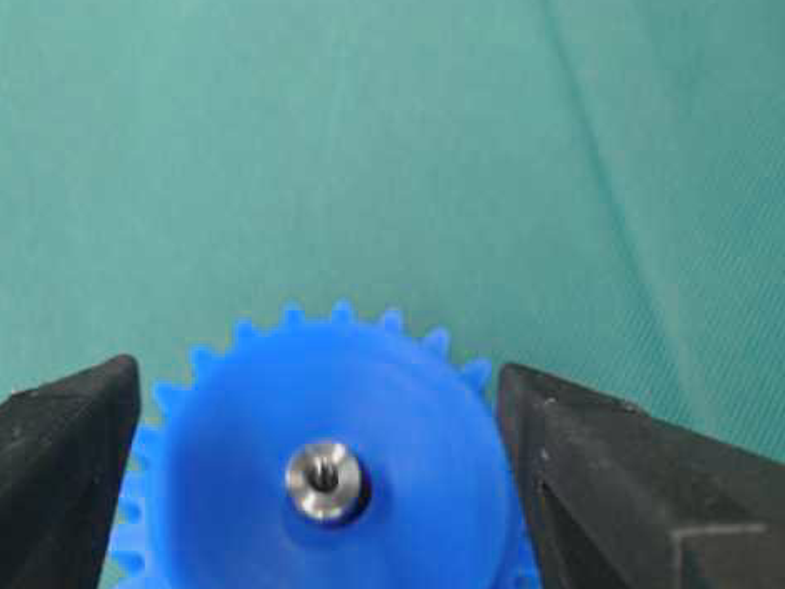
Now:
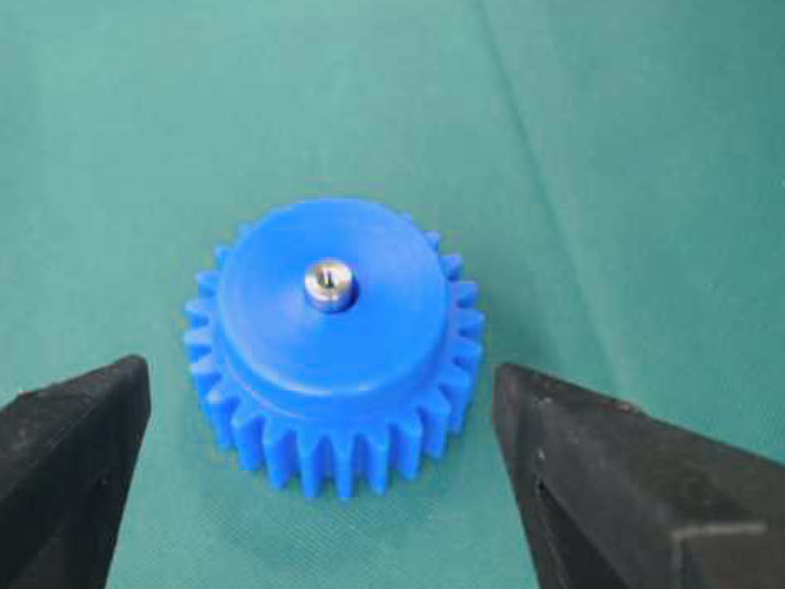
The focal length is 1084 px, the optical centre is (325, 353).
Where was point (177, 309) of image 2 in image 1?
hidden
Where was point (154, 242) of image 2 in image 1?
[70, 338]
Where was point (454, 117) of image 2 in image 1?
[499, 144]
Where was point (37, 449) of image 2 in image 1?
on the gripper
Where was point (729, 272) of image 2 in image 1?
out of view
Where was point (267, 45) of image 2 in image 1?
[235, 32]
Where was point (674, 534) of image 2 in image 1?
on the gripper
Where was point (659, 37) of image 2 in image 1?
out of view
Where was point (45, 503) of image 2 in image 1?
on the gripper
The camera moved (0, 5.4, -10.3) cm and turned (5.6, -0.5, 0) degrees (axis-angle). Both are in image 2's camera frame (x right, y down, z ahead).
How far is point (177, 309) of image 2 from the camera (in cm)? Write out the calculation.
In image 1: hidden, so can't triangulate
Depth by eye ≈ 32.4 cm
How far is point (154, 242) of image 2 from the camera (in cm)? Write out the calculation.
In image 1: (70, 338)
Lens distortion: small
With the camera's turn undone = (70, 338) rotated by (-5.6, 0.5, 0) degrees = (79, 444)
Parallax in y = 444 - 242 = 202 px
Pixels from centre = 444 - 353 = 91 px
Depth = (focal length × move down - pixels from centre × move ahead) / parallax = (1084 × 5.4 - 91 × (-10.3)) / 202 = (5853.6 - (-937.3)) / 202 = 6790.9 / 202 = 33.6 cm
